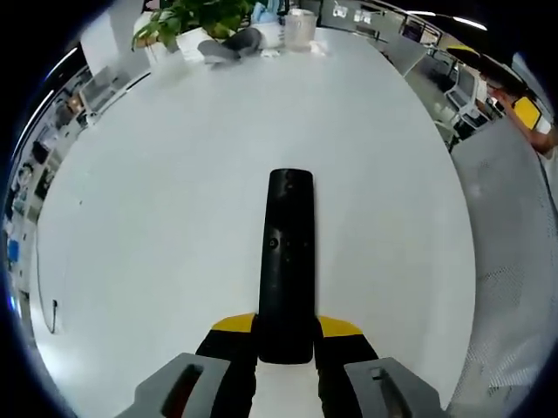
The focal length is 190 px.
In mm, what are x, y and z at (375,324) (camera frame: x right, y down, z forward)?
(69, 79, 120)

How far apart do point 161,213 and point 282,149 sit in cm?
14.0

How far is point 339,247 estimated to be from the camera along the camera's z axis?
0.469 ft

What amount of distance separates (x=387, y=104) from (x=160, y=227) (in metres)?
0.368

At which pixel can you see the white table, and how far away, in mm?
[157,226], 147 mm

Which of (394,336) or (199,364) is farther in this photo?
(394,336)

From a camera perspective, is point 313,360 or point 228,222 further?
point 228,222

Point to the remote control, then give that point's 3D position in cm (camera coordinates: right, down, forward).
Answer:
(288,261), at (0.0, 2.3, 11.5)

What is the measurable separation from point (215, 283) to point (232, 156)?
0.126m

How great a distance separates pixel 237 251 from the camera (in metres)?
0.141

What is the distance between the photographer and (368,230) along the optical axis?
0.149 metres

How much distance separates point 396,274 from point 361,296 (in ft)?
0.125

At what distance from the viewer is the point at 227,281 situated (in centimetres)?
13.2

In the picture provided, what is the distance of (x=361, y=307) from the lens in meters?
0.125

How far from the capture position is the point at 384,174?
0.172 metres

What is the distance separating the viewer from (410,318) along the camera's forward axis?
0.120m

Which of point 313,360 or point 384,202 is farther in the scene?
point 384,202

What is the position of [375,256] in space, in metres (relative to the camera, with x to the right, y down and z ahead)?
(0.072, 0.026, 0.140)

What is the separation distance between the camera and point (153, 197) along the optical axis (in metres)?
0.158
